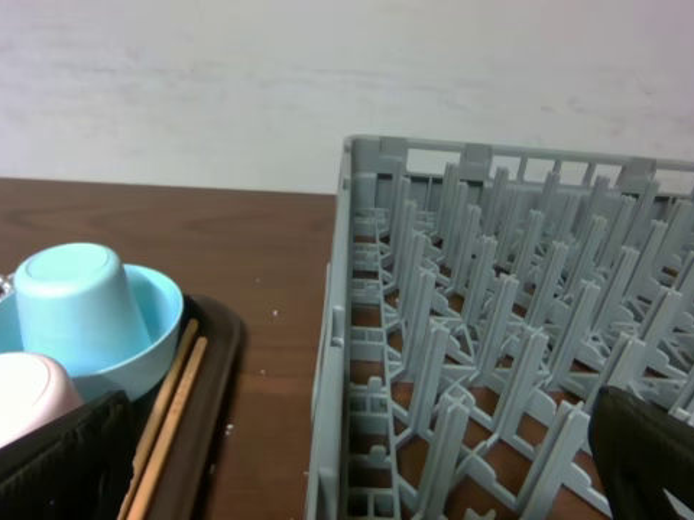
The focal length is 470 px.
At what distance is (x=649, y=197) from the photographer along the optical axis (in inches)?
17.49

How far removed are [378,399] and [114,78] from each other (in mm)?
477

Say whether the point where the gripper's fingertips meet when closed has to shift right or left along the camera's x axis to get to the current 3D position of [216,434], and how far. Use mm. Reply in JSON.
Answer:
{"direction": "left", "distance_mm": 80}

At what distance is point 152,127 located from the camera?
0.567 meters

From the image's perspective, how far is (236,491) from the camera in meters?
0.255

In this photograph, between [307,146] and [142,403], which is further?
[307,146]

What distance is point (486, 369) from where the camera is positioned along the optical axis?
32.2 cm

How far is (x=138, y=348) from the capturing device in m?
0.297

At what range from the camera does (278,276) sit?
444 mm

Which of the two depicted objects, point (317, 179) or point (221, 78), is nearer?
point (221, 78)

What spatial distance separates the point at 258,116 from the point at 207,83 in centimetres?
6.7

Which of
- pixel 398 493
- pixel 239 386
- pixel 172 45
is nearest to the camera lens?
pixel 398 493

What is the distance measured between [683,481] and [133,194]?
0.608 metres

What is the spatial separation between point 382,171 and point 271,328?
23.0 cm

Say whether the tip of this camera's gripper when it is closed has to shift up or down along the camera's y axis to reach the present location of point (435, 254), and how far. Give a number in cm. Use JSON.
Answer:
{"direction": "up", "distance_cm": 4.0}

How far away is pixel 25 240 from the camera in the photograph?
1.527 feet

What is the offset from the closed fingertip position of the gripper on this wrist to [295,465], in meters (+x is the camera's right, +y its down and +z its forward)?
(-0.030, 0.085, 0.177)

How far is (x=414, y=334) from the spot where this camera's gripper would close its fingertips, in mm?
221

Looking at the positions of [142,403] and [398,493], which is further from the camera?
[142,403]

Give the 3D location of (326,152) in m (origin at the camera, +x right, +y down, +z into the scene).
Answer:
(-0.026, -0.136, 0.591)

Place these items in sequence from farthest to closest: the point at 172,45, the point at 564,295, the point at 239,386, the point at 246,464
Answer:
the point at 172,45 → the point at 564,295 → the point at 239,386 → the point at 246,464

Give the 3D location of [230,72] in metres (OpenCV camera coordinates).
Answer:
(-0.134, -0.215, 0.538)

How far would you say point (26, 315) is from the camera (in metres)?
0.263

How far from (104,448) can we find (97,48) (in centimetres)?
56.3

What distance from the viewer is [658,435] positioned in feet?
0.245

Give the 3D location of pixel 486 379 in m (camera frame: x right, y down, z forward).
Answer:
(0.097, 0.082, 0.323)

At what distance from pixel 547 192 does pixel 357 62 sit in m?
0.258
